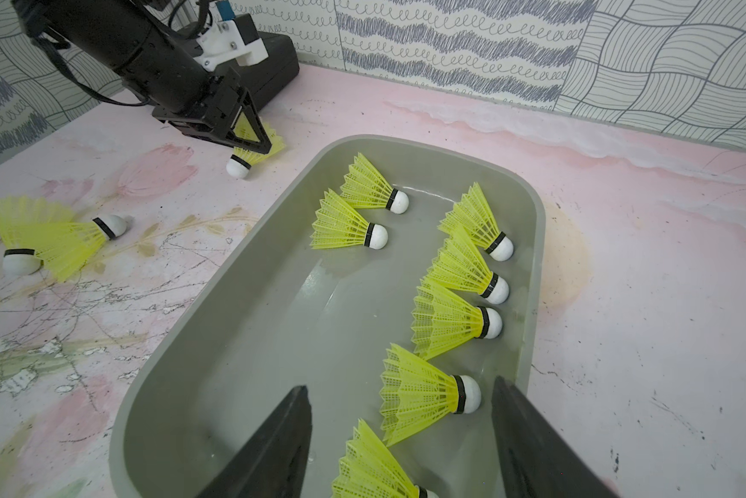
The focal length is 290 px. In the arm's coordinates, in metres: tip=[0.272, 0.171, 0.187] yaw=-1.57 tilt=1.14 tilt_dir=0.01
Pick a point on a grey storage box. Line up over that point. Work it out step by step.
Grey storage box: at (178, 340)
Where the gripper would land: (403, 448)
Offset right in the image ≈ -0.174 m
Offset up in the image ≈ 0.058 m
Image right, in the arm's axes = (cos(yaw), sin(yaw)) = (cos(-1.57), sin(-1.57)) = (0.001, -1.000)
Image up, in the arm's axes = (-sin(yaw), cos(yaw)) = (1.000, 0.001)
Move = offset right × image right + offset up × image up = -0.174 × (0.001, -1.000) + 0.058 × (1.000, 0.001) = (0.058, 0.174) m
New position = tip + move = (0.272, 0.171) + (0.058, 0.174) = (0.330, 0.345) m
Distance to move = √(0.058² + 0.174²) = 0.183 m
Already lined up (within 0.02 m)? 0.183 ≥ 0.02, so no
